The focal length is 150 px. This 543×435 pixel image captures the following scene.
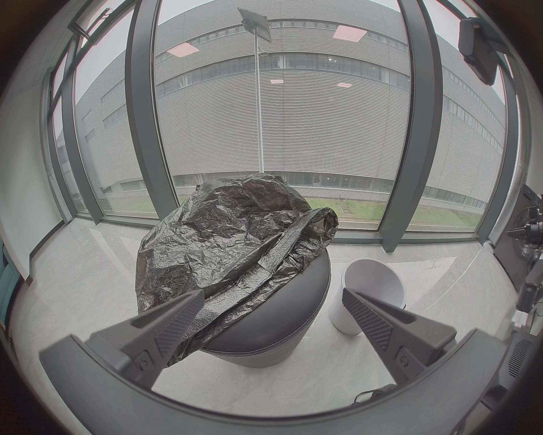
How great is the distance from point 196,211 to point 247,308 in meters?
0.171

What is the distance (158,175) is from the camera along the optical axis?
74.9 centimetres

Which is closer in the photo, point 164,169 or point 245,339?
point 245,339

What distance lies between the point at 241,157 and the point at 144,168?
22.46 inches

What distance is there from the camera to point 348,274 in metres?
0.462

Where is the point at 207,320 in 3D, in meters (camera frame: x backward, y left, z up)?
(-0.129, 0.068, -0.108)

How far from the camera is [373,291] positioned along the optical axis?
0.463m

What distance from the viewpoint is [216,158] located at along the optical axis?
29.81 inches

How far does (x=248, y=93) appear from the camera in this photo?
1.835ft

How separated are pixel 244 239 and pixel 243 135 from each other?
2.095 ft

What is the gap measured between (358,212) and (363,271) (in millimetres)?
477

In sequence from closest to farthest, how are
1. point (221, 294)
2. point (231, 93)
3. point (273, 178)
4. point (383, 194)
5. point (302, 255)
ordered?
point (221, 294), point (302, 255), point (273, 178), point (231, 93), point (383, 194)

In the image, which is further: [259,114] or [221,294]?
[259,114]

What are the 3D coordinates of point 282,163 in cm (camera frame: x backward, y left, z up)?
(-74.0, -6.0, 28.6)

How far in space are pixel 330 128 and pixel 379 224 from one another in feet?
2.257

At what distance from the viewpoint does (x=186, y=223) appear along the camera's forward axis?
22.6 centimetres

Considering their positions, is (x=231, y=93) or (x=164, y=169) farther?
(x=164, y=169)

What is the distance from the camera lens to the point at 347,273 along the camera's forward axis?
451 mm

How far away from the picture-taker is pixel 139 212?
42.38 inches

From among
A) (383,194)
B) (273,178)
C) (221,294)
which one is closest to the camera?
(221,294)

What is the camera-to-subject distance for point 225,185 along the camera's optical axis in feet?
0.819

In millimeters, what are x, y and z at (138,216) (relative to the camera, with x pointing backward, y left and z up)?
(-1100, 1266, 16)

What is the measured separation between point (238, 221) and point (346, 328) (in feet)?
1.805
